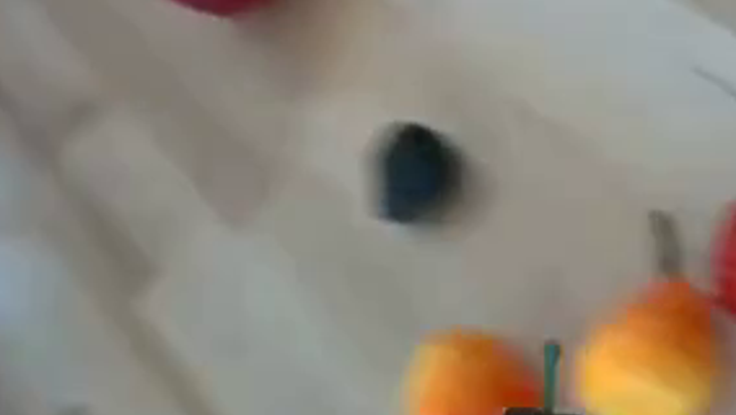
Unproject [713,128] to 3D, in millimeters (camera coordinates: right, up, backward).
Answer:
(82, 19, -194)

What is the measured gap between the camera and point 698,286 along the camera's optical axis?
7.39 inches

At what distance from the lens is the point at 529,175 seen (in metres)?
0.220

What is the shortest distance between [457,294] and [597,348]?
0.058 m

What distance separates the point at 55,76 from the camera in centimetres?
34.6

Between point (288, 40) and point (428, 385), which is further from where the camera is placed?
point (288, 40)

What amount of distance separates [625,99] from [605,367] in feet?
0.240

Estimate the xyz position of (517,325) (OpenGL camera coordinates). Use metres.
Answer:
(0.039, -0.030, -0.212)

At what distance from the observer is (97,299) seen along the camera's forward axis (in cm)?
30.7

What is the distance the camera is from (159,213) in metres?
0.297

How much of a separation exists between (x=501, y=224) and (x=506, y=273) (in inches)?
0.53

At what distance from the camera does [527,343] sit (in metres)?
0.209

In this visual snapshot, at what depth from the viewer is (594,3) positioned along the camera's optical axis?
0.220 m

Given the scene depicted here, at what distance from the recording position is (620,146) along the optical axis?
207 mm

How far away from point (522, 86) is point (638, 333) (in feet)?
0.276

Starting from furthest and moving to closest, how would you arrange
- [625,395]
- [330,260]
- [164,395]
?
1. [164,395]
2. [330,260]
3. [625,395]

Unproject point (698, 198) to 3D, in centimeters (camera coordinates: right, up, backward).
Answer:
(7.8, 0.2, -19.3)

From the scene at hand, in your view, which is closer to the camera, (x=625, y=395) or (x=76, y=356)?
(x=625, y=395)

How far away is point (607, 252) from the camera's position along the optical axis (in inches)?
7.97

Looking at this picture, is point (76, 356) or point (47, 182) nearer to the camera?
point (76, 356)

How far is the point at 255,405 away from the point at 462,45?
0.123m

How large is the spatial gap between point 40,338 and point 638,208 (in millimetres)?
226

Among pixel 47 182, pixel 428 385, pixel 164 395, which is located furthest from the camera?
pixel 47 182
